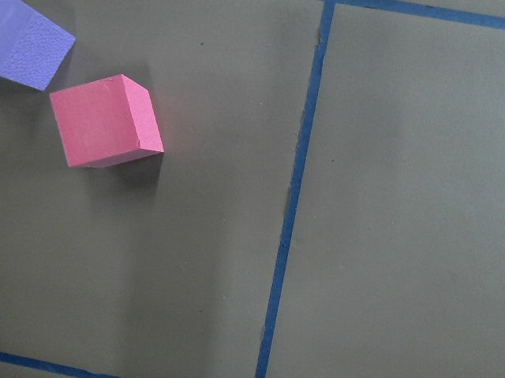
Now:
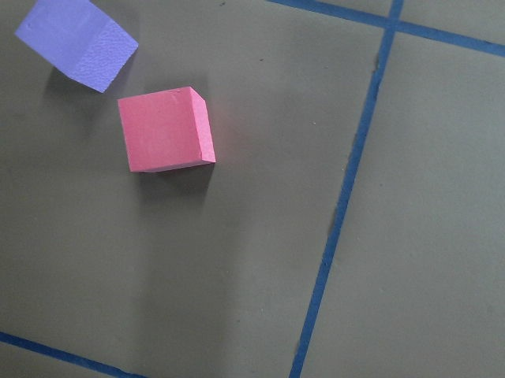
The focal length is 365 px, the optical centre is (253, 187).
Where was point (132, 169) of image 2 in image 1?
[70, 164]
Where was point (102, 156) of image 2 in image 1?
[49, 155]
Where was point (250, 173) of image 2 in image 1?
[200, 160]
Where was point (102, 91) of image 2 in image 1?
[43, 89]
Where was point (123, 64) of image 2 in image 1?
[61, 59]
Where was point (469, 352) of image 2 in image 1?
[436, 323]
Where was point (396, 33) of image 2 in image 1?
[336, 5]
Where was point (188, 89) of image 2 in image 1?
[121, 77]
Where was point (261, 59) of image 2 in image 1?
[201, 42]
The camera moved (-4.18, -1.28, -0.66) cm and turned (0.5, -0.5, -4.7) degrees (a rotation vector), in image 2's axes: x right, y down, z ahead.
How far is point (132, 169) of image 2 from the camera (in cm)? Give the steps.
In image 1: (70, 164)
Lens distortion: small
Without the rotation = (70, 164) rotated by (-0.5, 0.5, 4.7) degrees = (76, 153)
Disparity in x = 76 - 132 = -56 px
Pixels from centre = 76 - 253 = -177 px
Depth = (focal length × move right - pixels from centre × move ahead) / disparity = (365 × (-4.18) - (-177) × (-0.66)) / (-56) = (-1525.7 - 116.82) / (-56) = -1642.52 / (-56) = 29.3 cm
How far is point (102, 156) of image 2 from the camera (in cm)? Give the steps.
In image 1: (49, 155)
Lens distortion: small
Without the rotation = (49, 155) rotated by (-0.5, 0.5, 4.7) degrees = (56, 142)
Disparity in x = 56 - 102 = -46 px
Pixels from centre = 56 - 253 = -197 px
Depth = (focal length × move right - pixels from centre × move ahead) / disparity = (365 × (-4.18) - (-197) × (-0.66)) / (-46) = (-1525.7 - 130.02) / (-46) = -1655.72 / (-46) = 36.0 cm
